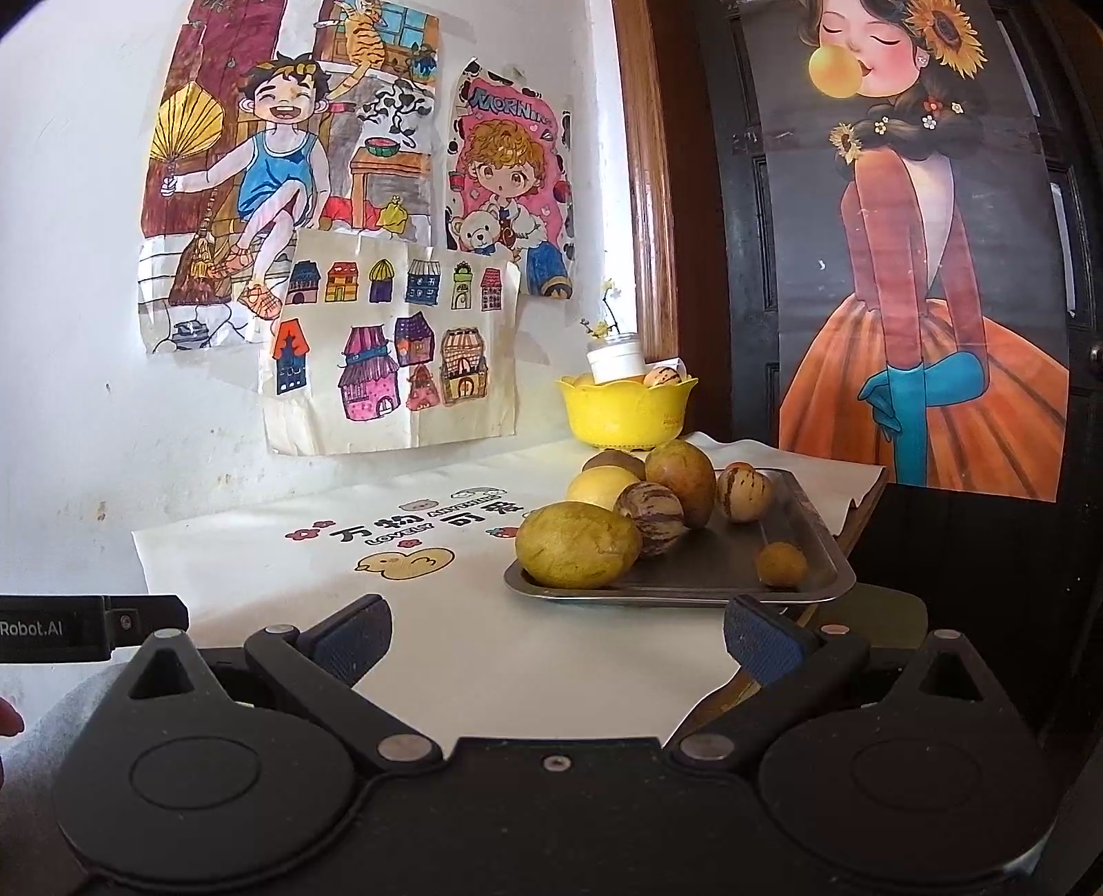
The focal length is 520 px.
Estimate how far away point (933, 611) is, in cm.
79.4
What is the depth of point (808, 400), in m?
0.891
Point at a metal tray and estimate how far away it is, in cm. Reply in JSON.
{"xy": [710, 567], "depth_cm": 32.3}
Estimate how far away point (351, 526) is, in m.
0.435
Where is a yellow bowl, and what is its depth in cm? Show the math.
Position in the image: (626, 415)
Edges: (568, 413), (685, 414)
Size in pixels = sqrt((685 - 568)**2 + (414 - 413)**2) = 117 px
Physical size ~ 16.8 cm
Depth = focal length * physical size / size in pixels = 520 * 16.8 / 117 = 74.7 cm
